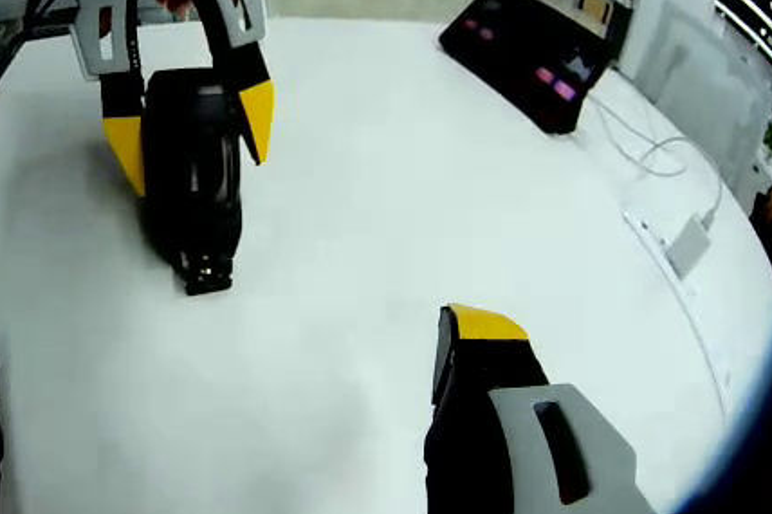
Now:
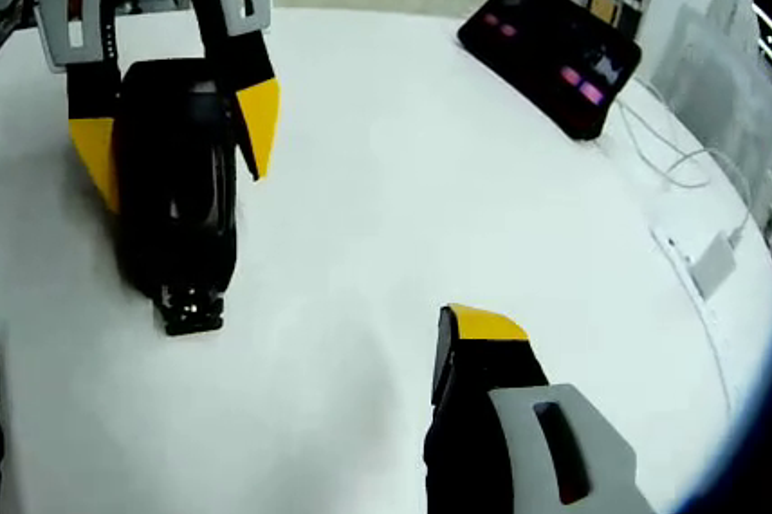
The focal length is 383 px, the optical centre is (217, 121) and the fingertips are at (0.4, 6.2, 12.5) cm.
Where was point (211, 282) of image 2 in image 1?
[222, 248]
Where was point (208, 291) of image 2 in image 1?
[220, 256]
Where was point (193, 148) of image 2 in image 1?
[207, 138]
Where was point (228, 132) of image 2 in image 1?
[233, 125]
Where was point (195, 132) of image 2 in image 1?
[207, 125]
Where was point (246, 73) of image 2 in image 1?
[247, 77]
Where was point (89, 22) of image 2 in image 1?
[117, 39]
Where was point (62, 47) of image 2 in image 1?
[95, 60]
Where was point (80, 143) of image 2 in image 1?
[112, 138]
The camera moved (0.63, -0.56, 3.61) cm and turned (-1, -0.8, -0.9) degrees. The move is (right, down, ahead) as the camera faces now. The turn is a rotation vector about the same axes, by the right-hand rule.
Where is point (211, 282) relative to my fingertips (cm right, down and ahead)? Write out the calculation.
Match in image 1: (222, 248)
Lens distortion: too large to triangulate
Depth by eye ≈ 14.6 cm
Right of the camera ≈ -0.3 cm
Down from the camera ≈ 6.6 cm
Offset = (right, down, depth) - fingertips = (-0.3, 6.6, 14.6) - (0.4, 6.2, 12.5) = (-0.7, 0.4, 2.1) cm
Is that point where the fingertips would close? no
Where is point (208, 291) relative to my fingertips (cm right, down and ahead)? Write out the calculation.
Match in image 1: (220, 256)
Lens distortion: too large to triangulate
Depth by eye ≈ 14.6 cm
Right of the camera ≈ -0.4 cm
Down from the camera ≈ 7.0 cm
Offset = (right, down, depth) - fingertips = (-0.4, 7.0, 14.6) - (0.4, 6.2, 12.5) = (-0.8, 0.8, 2.1) cm
Is that point where the fingertips would close? no
